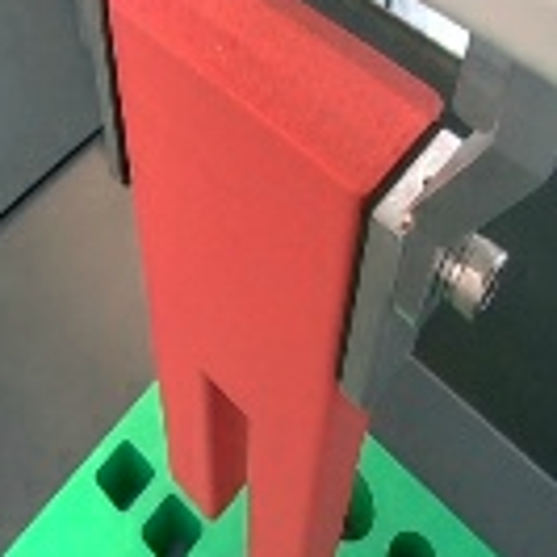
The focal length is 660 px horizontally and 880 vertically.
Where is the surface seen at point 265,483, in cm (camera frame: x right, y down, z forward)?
(-0.4, 4.3, 18.1)

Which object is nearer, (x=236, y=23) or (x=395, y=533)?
(x=236, y=23)

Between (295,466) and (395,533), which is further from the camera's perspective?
(395,533)

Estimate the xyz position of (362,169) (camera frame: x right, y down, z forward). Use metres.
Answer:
(0.013, -0.013, 0.109)

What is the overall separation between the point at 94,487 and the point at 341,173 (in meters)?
0.289

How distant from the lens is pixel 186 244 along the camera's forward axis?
0.496ft

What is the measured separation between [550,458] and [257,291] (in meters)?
0.345

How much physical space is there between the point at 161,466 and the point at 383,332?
267mm

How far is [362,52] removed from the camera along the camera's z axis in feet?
0.399

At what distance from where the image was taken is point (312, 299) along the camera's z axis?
0.128 m

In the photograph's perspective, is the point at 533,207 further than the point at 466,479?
No

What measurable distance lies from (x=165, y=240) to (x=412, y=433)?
31.6 cm

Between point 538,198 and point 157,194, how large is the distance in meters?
0.279

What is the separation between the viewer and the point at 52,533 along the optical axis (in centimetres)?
33.9

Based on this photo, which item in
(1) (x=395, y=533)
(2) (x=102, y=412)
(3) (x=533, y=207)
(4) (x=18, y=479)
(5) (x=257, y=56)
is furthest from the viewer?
(2) (x=102, y=412)

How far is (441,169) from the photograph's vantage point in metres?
0.108

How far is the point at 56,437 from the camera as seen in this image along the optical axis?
1.389 ft

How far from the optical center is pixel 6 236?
0.509 meters

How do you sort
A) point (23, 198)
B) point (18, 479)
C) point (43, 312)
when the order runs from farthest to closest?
point (23, 198)
point (43, 312)
point (18, 479)

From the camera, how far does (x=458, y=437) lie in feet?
1.441

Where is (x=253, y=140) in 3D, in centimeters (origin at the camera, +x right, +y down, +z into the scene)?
(-0.5, -1.8, 11.8)

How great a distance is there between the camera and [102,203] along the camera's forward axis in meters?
0.531

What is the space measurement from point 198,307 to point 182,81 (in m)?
0.049
